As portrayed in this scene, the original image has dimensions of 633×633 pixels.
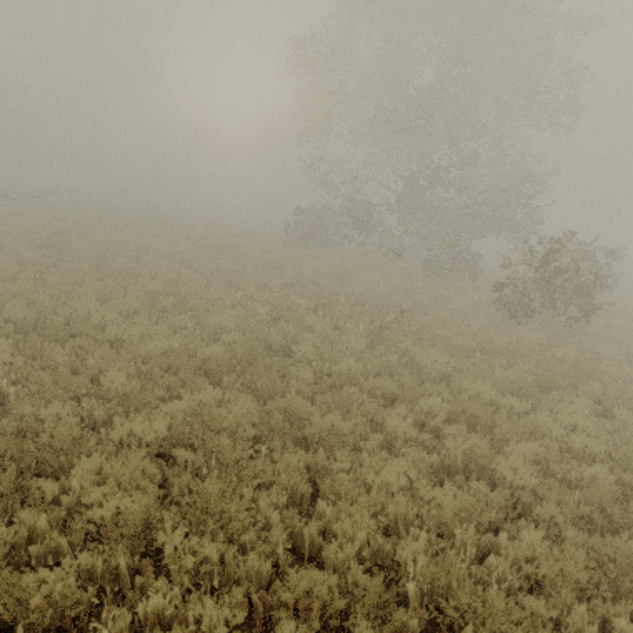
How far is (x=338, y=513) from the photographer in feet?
18.9

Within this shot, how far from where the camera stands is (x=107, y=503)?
15.6 feet

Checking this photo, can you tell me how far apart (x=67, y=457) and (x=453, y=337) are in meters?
10.2

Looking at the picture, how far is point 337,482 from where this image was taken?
20.3 feet

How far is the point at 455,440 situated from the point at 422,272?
20516 mm

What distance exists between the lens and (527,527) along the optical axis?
6228mm

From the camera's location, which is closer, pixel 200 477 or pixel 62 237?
pixel 200 477

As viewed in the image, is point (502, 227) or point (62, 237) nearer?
point (62, 237)

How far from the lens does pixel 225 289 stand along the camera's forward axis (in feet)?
50.8

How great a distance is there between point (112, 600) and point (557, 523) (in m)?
5.07

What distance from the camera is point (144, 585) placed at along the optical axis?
4.42m

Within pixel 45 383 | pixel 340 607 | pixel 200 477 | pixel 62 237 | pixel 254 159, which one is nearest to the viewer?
pixel 340 607

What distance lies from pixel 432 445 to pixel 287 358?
3.96m

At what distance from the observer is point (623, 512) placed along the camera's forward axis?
691 cm

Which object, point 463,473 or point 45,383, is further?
point 463,473

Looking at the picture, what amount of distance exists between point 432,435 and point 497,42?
2819 centimetres

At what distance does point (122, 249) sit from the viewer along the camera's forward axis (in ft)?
67.6

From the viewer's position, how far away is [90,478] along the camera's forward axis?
216 inches

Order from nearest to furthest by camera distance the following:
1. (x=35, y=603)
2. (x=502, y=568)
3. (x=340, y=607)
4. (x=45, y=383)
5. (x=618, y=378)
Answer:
(x=35, y=603)
(x=340, y=607)
(x=502, y=568)
(x=45, y=383)
(x=618, y=378)

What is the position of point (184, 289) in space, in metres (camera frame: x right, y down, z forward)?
(-3.72, -0.74, 14.47)

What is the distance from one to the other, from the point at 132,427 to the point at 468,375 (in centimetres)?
651

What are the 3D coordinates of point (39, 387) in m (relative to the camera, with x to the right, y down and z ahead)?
(-3.89, 1.00, 7.05)
